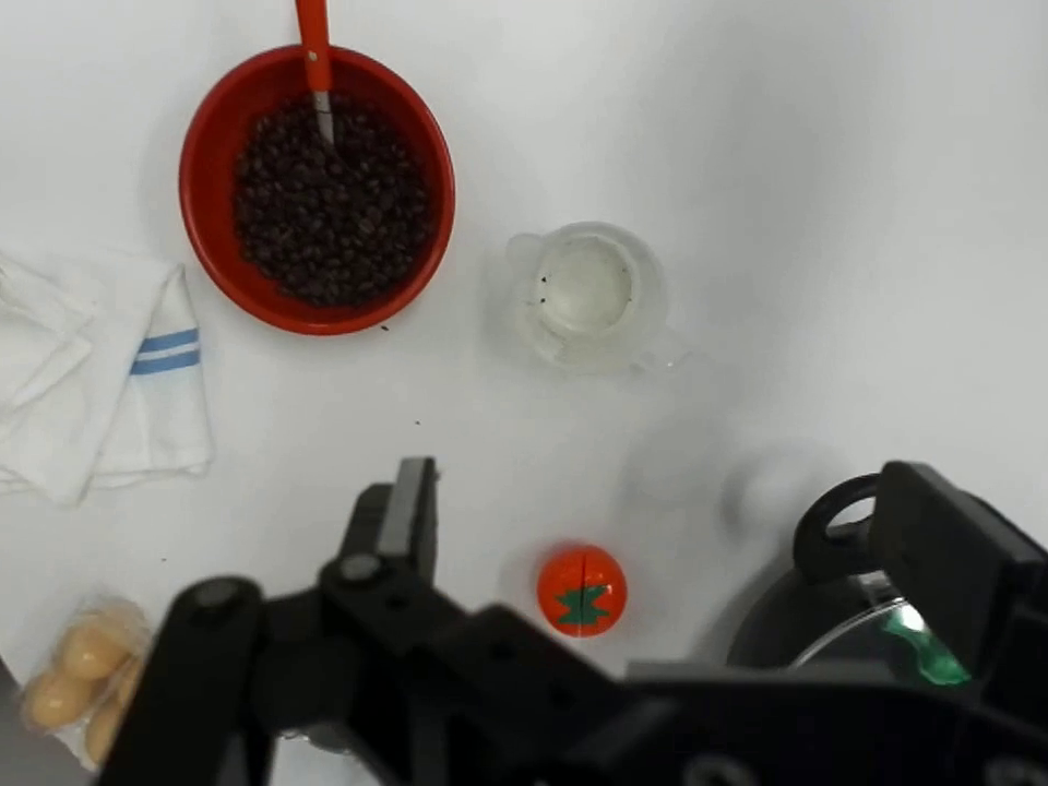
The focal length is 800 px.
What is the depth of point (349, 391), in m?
0.549
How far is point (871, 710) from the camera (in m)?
0.093
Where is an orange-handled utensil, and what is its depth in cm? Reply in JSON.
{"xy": [313, 52], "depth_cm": 43.0}
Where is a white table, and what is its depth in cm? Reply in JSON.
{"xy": [893, 218], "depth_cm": 49.1}
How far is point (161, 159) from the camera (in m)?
0.526
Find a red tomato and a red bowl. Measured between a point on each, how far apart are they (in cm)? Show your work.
Red tomato: at (582, 591), depth: about 53.0 cm
Red bowl: at (206, 201), depth: about 48.0 cm
Gap in the image plane: about 33.7 cm
Depth gap = 53.0 - 48.0 = 5.0 cm
Straight-line distance = sqrt(gap in the image plane^2 + depth gap^2) = sqrt(33.7^2 + 5.0^2) = 34.1 cm
